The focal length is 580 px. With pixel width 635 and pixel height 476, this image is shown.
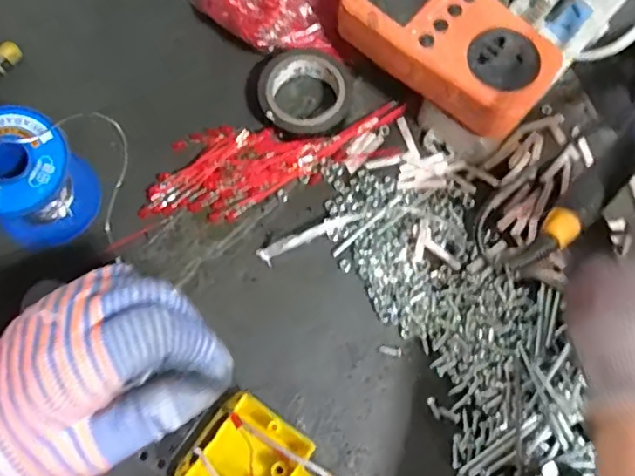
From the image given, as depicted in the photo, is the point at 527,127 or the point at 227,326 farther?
the point at 527,127

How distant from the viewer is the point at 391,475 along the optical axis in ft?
1.082

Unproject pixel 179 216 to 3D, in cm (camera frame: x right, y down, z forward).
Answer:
(-8.8, -1.3, 36.8)

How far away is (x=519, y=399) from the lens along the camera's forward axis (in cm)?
33.9

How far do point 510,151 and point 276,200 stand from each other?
0.160 meters

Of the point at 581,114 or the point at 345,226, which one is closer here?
the point at 345,226

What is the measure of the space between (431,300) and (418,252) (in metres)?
0.032

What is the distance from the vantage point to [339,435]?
33.6cm

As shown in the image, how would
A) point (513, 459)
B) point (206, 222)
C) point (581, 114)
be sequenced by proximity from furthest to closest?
point (581, 114), point (206, 222), point (513, 459)

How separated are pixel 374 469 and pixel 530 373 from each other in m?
0.109

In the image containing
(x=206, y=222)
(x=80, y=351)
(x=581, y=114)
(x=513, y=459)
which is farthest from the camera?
(x=581, y=114)

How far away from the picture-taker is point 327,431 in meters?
0.335

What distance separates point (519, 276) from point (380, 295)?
0.294 feet

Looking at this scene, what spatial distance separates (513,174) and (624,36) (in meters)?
0.100

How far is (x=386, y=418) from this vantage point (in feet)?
1.115

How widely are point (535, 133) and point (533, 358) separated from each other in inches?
6.01

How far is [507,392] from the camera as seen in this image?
34.0 centimetres

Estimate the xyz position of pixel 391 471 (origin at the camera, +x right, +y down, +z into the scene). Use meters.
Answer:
(0.043, 0.135, 0.331)

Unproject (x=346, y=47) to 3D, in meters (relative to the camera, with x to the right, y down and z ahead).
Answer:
(0.020, -0.126, 0.386)

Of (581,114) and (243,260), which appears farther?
(581,114)

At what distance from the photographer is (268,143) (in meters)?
0.379

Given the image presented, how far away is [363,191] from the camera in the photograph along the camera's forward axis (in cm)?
37.7

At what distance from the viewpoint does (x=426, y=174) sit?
377 mm
